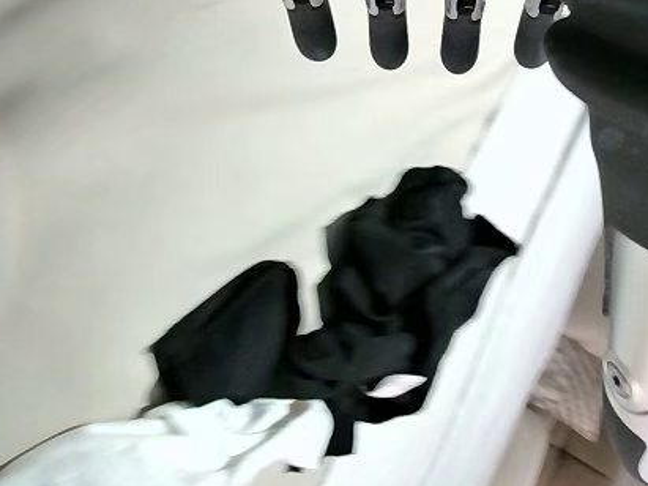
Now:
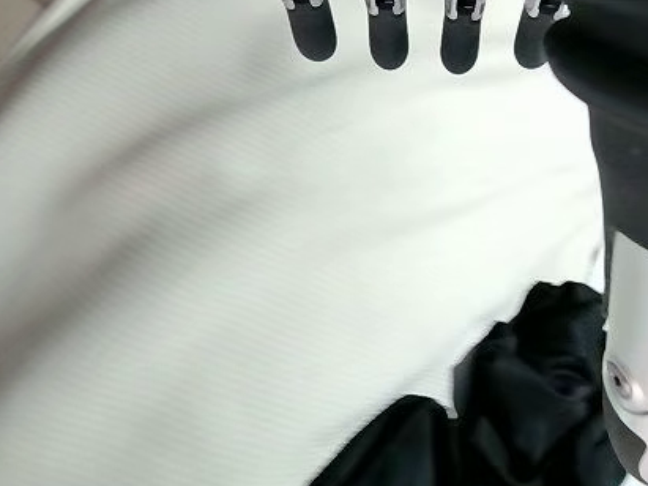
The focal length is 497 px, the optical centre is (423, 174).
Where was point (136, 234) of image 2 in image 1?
[20, 88]
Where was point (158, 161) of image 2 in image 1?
[38, 26]
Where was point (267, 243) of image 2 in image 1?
[141, 104]
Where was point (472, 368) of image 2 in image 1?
[343, 228]
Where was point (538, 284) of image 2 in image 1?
[412, 169]
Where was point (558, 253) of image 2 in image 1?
[434, 143]
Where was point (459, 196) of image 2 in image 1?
[329, 81]
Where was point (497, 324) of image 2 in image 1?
[370, 198]
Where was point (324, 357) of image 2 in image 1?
[197, 203]
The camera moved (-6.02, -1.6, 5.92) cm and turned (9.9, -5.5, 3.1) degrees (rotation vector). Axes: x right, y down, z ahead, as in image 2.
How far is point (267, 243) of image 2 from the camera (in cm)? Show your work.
Same point in image 1: (141, 104)
Lens distortion: small
With the camera's turn undone = (141, 104) rotated by (-9.9, 5.5, -3.1) degrees = (202, 205)
Disparity in x = 202 - 267 = -65 px
Pixels from centre = 202 - 423 = -221 px
Depth = (focal length * move right - pixels from centre * move ahead) / disparity = (497 * (-6.02) - (-221) * 5.92) / (-65) = (-2991.94 - (-1308.32)) / (-65) = -1683.62 / (-65) = 25.9 cm
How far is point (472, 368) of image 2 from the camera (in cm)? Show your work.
Same point in image 1: (343, 228)
Lens distortion: small
With the camera's turn undone = (343, 228) rotated by (-9.9, 5.5, -3.1) degrees = (395, 320)
Disparity in x = 395 - 472 = -77 px
Pixels from centre = 395 - 423 = -28 px
Depth = (focal length * move right - pixels from centre * move ahead) / disparity = (497 * (-6.02) - (-28) * 5.92) / (-77) = (-2991.94 - (-165.76)) / (-77) = -2826.18 / (-77) = 36.7 cm
